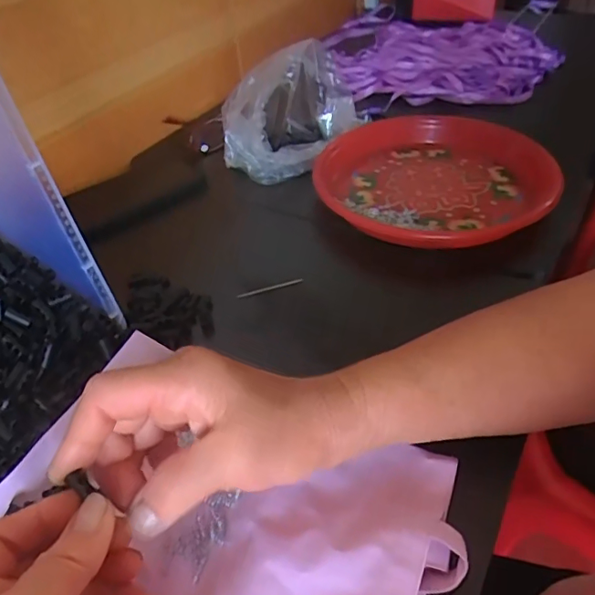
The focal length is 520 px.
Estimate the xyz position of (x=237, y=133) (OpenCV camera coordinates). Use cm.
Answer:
(-6.1, -16.8, 52.9)

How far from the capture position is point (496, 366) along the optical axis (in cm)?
28.6

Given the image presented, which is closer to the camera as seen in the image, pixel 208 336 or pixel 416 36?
pixel 208 336

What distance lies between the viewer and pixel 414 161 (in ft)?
1.896

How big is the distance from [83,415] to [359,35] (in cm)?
88.1

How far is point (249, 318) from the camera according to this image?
428 millimetres

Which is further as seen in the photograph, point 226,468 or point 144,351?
point 144,351

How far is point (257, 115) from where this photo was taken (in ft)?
1.834

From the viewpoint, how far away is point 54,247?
374 mm

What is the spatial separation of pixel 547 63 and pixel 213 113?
0.480 meters

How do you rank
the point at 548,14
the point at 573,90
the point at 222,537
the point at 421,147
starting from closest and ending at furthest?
the point at 222,537, the point at 421,147, the point at 573,90, the point at 548,14

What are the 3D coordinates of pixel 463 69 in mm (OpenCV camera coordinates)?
(228, -314, 711)

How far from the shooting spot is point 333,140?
1.945 feet

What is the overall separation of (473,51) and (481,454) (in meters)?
0.627

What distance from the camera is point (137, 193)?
1.930 feet

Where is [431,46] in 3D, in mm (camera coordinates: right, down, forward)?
(198, -372, 763)

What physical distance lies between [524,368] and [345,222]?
24.1cm

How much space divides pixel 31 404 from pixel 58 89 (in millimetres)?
382

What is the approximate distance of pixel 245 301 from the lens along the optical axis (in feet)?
1.439

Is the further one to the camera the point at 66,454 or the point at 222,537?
the point at 222,537

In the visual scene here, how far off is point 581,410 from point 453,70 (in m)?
0.556

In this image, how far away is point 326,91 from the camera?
582 millimetres

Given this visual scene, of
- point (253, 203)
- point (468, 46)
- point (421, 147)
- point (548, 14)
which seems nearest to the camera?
point (253, 203)
